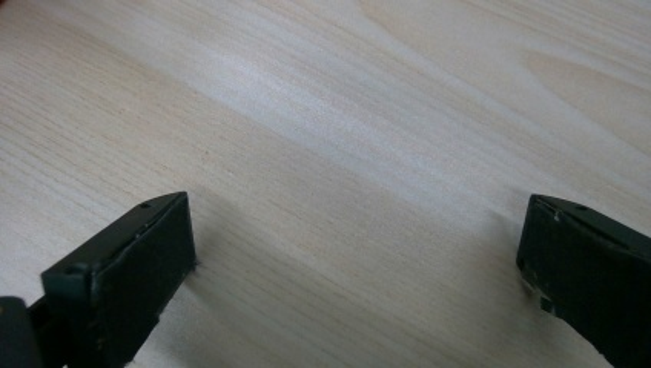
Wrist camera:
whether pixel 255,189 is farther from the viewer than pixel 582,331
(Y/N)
Y

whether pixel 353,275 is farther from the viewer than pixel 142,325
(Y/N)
Y

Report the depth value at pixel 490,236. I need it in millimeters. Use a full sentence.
The distance between the lens and pixel 490,236 is 99 mm.

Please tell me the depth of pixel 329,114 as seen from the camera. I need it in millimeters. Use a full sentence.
The camera is separated from pixel 329,114 by 109 mm.

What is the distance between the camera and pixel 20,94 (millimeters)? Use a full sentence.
The distance from the camera to pixel 20,94 is 112 mm.

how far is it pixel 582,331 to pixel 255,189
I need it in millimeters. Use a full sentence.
A string stretched from pixel 582,331 to pixel 255,189 would measure 86 mm.

